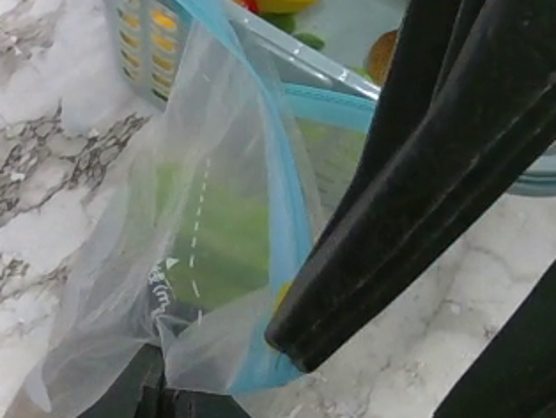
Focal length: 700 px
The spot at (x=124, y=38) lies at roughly 38cm from the camera.
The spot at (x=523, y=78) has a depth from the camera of 7cm.
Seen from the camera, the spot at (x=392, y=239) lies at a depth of 9cm.
